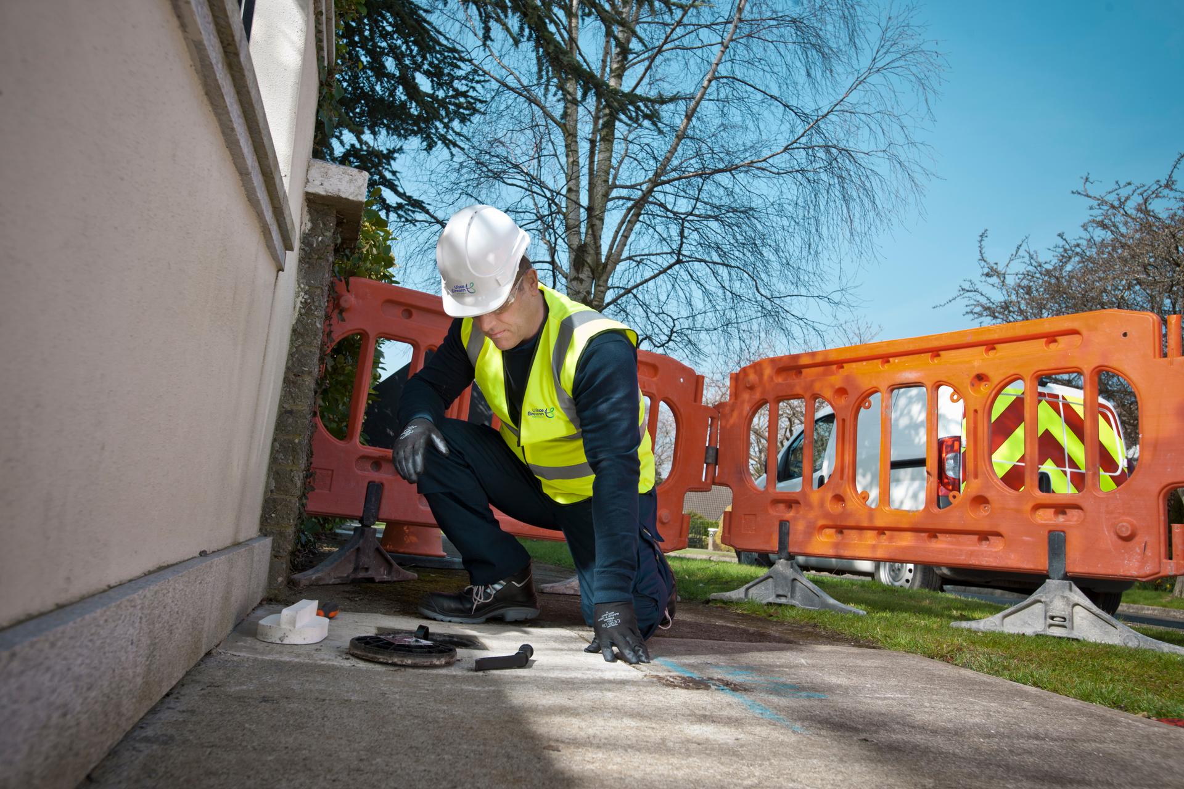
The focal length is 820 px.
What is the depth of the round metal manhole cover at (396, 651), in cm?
222.1
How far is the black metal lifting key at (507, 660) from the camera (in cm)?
226.6
